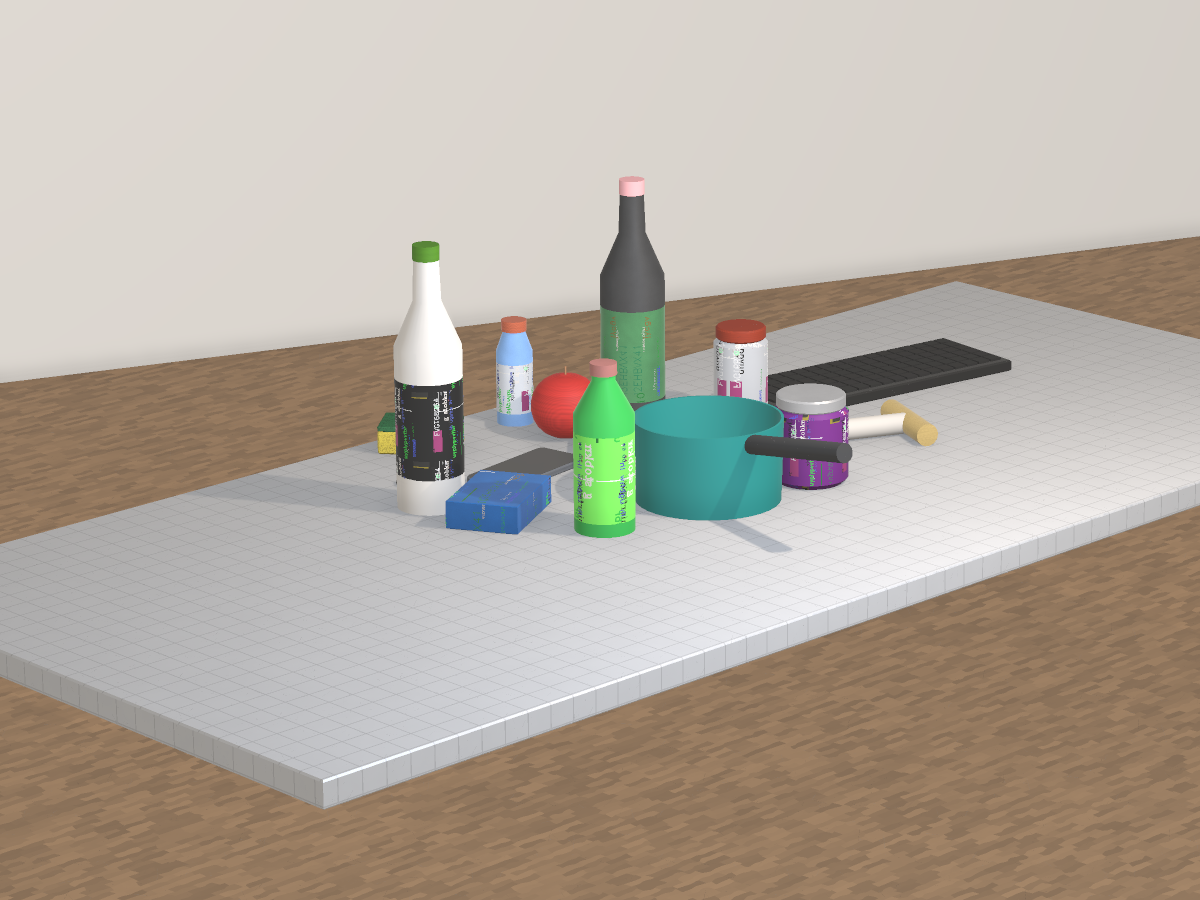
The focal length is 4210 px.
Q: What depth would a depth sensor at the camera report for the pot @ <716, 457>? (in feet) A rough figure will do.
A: 15 ft from the camera.
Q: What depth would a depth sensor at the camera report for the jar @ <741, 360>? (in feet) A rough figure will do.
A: 16 ft from the camera.
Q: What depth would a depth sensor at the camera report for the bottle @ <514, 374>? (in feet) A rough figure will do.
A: 16 ft from the camera.
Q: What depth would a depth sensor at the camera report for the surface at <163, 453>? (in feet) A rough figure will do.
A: 24 ft from the camera.
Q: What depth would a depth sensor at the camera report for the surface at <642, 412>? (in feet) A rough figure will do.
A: 16 ft from the camera.
